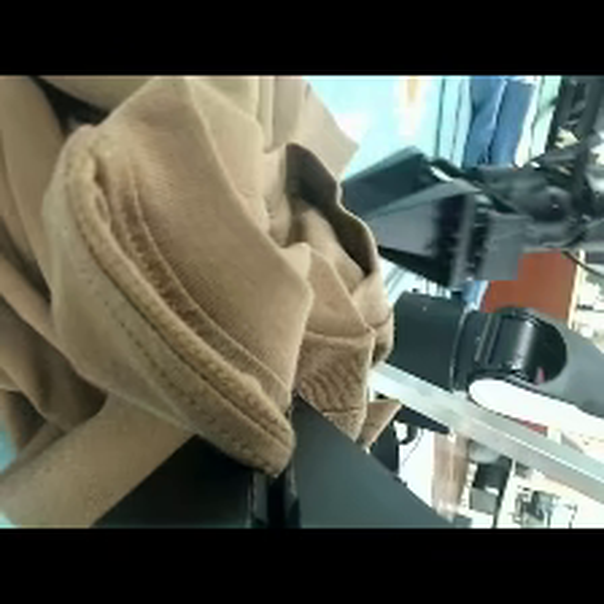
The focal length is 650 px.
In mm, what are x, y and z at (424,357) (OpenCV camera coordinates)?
(135, 42, 609)

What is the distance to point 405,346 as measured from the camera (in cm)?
62.6

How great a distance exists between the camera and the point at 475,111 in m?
0.84

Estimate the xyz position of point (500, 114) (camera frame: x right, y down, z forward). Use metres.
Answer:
(0.286, -0.259, 0.847)

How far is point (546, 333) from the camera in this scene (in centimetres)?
55.8

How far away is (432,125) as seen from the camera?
72.3 cm

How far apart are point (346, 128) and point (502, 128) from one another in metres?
0.44

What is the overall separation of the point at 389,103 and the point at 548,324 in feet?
0.79

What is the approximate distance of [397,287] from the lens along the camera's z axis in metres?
0.67

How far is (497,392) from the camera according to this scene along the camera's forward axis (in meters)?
0.56

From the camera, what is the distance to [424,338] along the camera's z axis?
2.026 feet

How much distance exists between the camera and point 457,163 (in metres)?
0.84

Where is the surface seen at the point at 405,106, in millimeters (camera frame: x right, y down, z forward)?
(121, -200, 628)

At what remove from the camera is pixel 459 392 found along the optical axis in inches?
23.51
